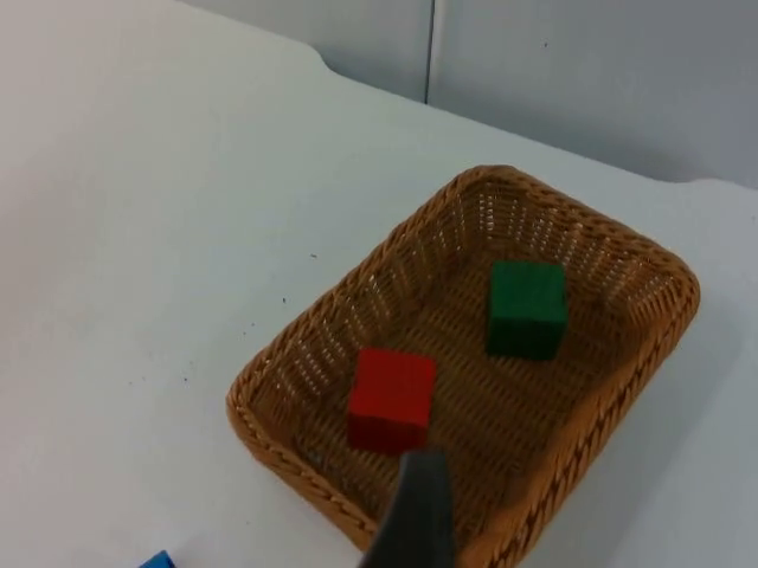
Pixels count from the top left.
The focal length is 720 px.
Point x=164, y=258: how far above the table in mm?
0 millimetres
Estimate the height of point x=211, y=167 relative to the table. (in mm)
0 millimetres
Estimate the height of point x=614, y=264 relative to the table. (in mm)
45 millimetres
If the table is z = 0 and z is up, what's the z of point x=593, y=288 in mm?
21 millimetres
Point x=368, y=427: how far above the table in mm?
46 millimetres
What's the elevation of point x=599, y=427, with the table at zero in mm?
61 millimetres
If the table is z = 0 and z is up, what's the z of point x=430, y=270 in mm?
26 millimetres
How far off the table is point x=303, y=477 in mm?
64 millimetres
